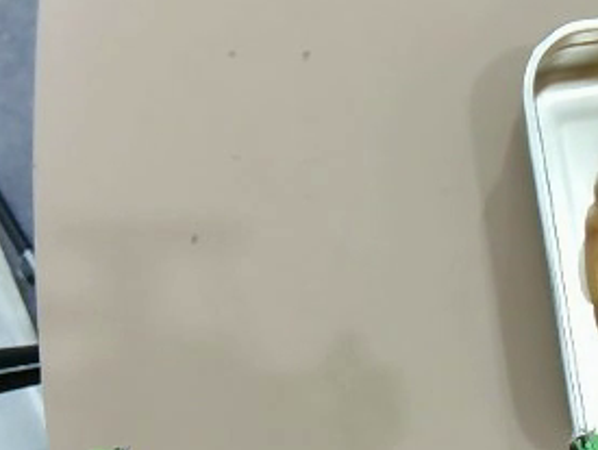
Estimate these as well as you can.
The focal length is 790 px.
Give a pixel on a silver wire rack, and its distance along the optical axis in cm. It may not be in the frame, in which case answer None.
None

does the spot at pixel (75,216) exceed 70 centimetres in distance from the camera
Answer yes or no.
No

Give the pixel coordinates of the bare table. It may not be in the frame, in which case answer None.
(292,151)

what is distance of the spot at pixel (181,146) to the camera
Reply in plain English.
The camera sees the spot at pixel (181,146) at a depth of 35.4 centimetres.

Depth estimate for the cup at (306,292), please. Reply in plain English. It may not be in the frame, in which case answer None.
None

